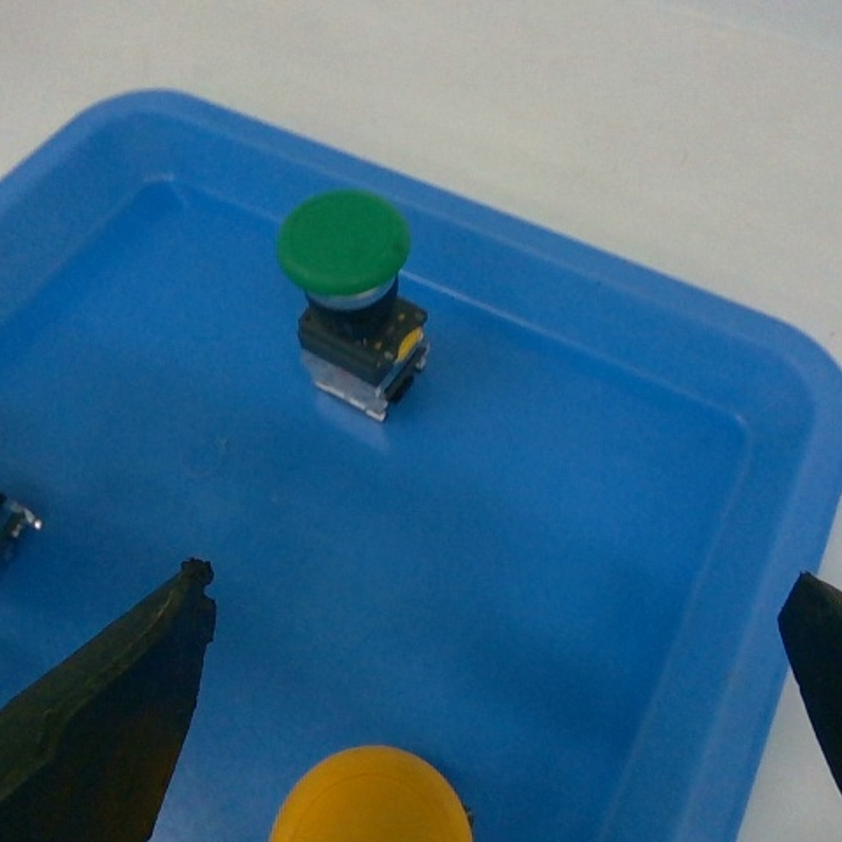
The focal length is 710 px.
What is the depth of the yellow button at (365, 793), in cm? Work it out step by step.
True size ≈ 3.3 cm
Endpoints: (290, 793), (456, 793)
Apparent size = 456 - 290 = 166 px
Distance from the camera = focal length · true size / apparent size = 710 · 3.3 / 166 = 14.1 cm
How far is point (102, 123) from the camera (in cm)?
29.9
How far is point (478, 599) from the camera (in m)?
0.226
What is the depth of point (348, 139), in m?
0.337
